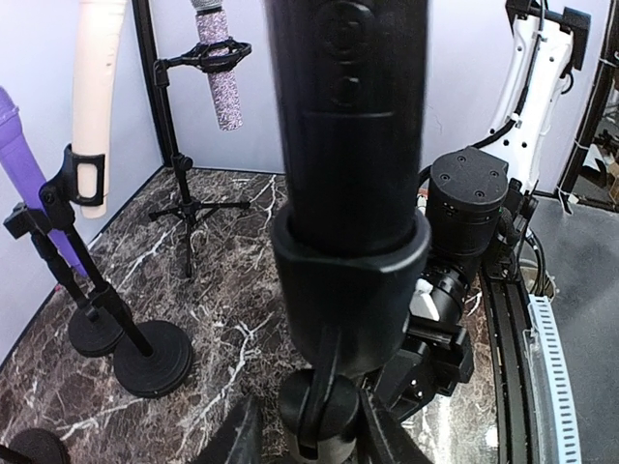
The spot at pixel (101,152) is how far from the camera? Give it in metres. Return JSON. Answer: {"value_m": 0.215}
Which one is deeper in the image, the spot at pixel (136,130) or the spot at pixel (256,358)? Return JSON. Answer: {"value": "spot at pixel (136,130)"}
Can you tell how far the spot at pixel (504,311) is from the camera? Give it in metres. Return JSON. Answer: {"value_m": 0.429}
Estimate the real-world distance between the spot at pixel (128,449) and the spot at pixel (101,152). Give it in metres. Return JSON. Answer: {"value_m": 0.328}
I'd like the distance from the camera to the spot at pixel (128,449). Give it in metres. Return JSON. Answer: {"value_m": 0.295}
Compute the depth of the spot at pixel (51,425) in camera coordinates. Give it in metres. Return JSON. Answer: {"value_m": 0.298}
